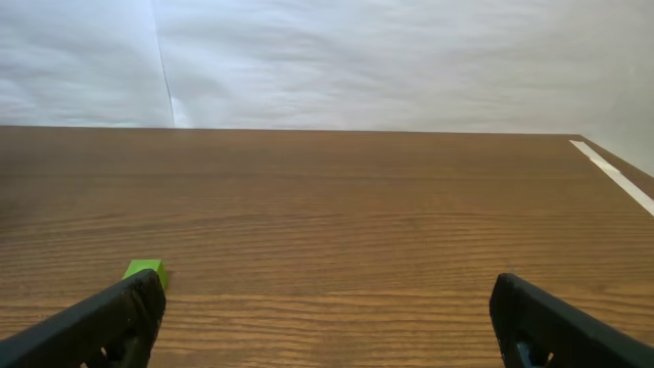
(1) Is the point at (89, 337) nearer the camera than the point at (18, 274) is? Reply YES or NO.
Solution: YES
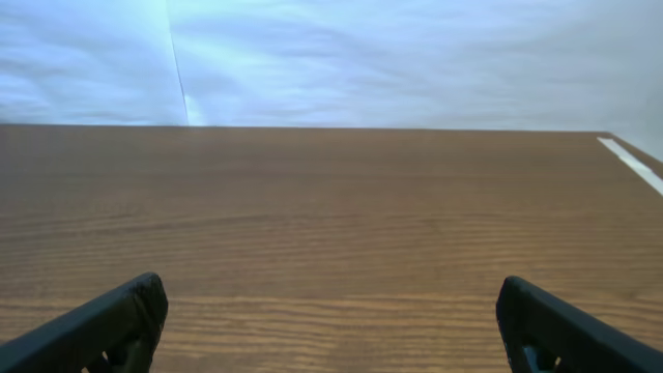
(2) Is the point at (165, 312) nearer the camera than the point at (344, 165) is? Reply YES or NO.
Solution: YES
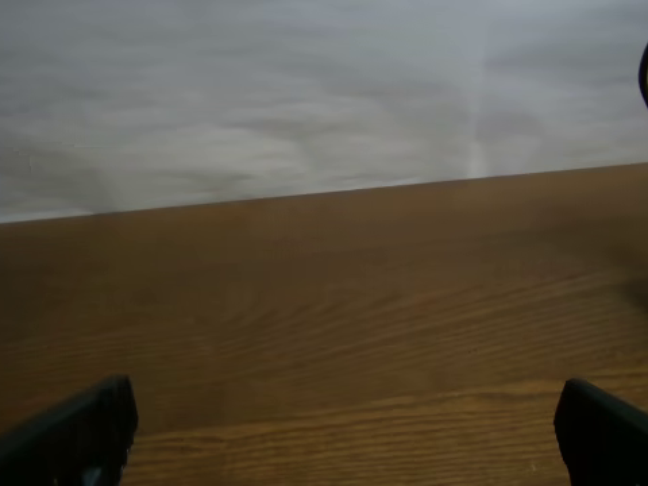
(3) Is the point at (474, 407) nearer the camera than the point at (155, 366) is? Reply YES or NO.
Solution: YES
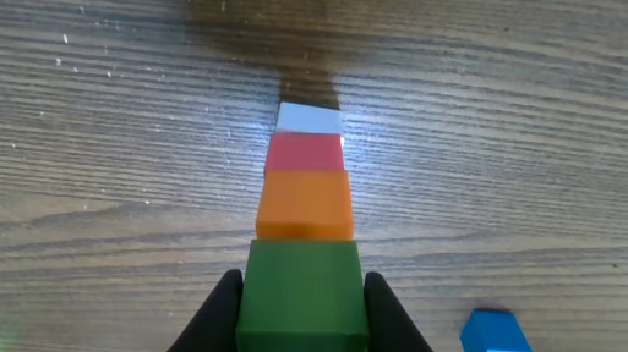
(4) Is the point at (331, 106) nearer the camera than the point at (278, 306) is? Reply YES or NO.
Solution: NO
